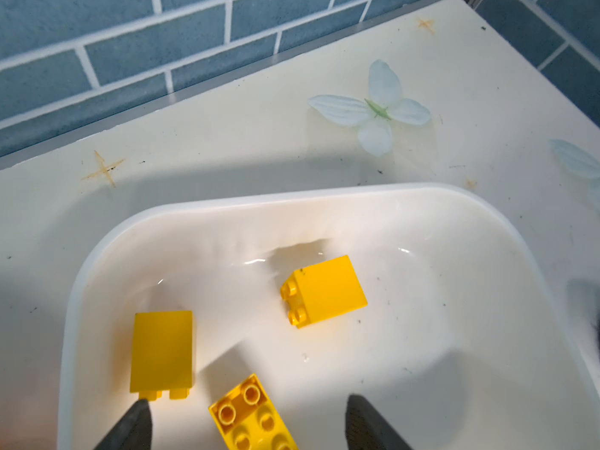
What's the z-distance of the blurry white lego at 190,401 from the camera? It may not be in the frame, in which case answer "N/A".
N/A

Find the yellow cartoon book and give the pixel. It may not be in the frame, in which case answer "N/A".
N/A

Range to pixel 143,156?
221 mm

